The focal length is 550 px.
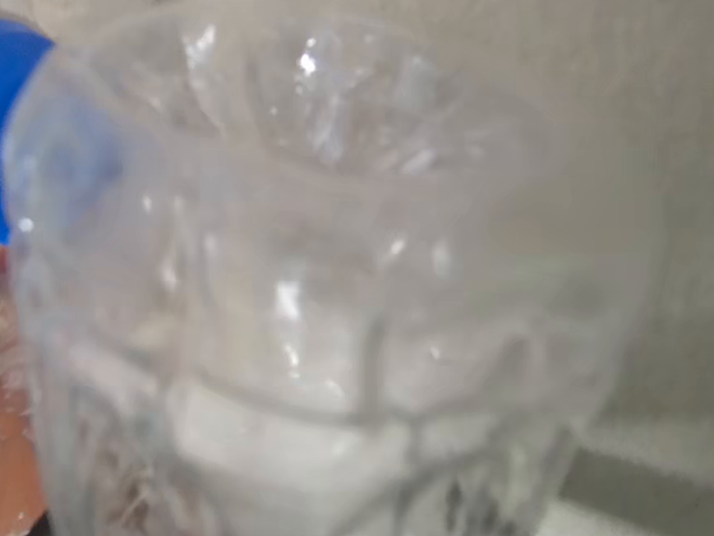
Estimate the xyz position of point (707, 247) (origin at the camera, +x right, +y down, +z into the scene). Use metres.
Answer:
(0.043, -0.003, 0.078)

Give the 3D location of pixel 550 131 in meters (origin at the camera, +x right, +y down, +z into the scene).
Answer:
(0.026, -0.018, 0.079)

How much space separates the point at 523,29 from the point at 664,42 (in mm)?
15

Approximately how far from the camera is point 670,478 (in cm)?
9.7

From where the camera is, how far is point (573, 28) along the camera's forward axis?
0.071 meters

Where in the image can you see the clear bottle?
(302, 300)

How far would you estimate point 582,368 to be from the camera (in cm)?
9.5

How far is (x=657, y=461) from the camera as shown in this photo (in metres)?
0.096

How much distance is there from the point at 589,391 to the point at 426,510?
0.102ft

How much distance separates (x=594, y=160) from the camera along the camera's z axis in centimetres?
7.9

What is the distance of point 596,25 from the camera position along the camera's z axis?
70 mm

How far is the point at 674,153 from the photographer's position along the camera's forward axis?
74mm

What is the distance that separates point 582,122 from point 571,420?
0.047 metres

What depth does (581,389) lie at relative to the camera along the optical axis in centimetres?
9.7
